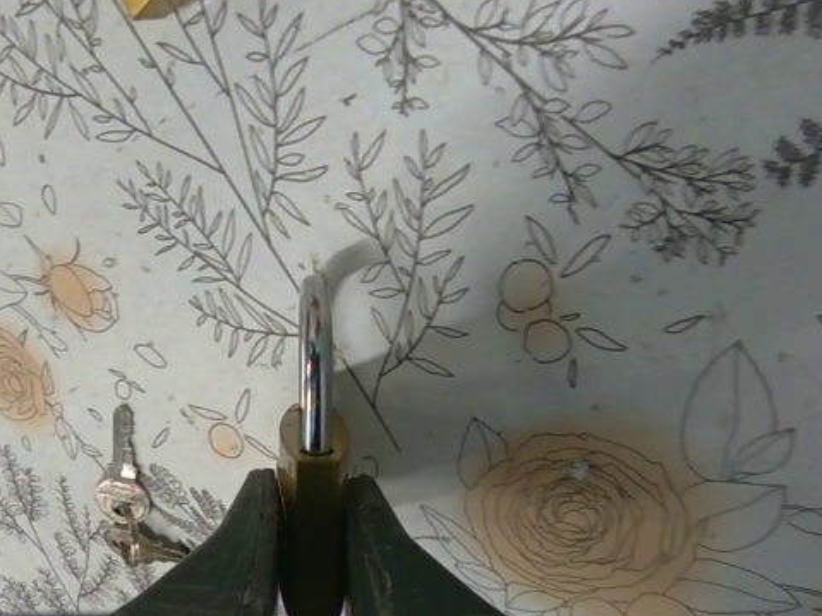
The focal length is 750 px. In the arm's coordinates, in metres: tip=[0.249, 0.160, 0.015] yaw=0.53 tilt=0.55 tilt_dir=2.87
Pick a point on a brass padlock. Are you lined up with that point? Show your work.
Brass padlock: at (311, 428)
Spot straight below the gripper: (339, 460)
Error right in the image ≈ 0.002 m
Error up in the image ≈ 0.020 m
Image right, in the arm's axes = (cos(yaw), sin(yaw)) = (cos(0.53), sin(0.53)) = (0.863, 0.506)
Image up, in the arm's axes = (-sin(yaw), cos(yaw)) = (-0.506, 0.863)
Move = error right × image right + error up × image up = 0.002 × (0.863, 0.506) + 0.020 × (-0.506, 0.863) = (-0.008, 0.018) m
Goal = tip + move = (0.249, 0.160) + (-0.008, 0.018) = (0.241, 0.178) m
Distance to move = √((-0.008)² + 0.018²) = 0.01970 m
Lined up (within 0.02 m)? 0.01970 < 0.02, so yes
